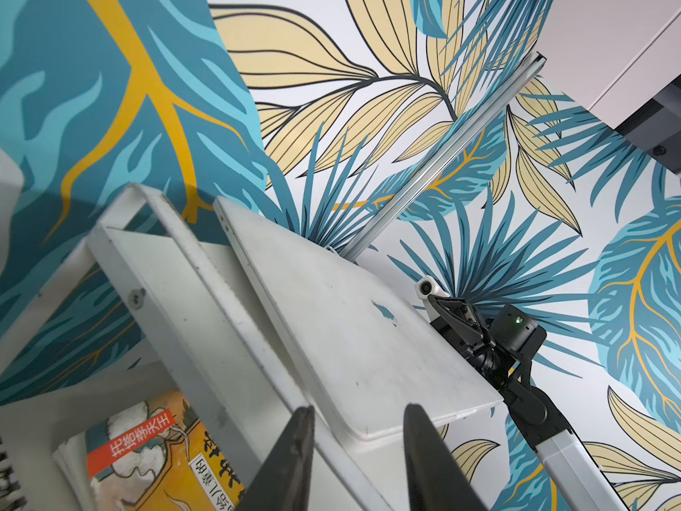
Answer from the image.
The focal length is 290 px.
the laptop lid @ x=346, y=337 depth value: 16.9 cm
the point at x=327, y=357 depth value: 13.8 cm
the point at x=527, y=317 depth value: 40.4 cm
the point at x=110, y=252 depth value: 13.1 cm
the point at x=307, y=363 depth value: 12.5 cm
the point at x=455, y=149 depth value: 63.6 cm
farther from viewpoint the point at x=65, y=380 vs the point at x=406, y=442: The point at x=65, y=380
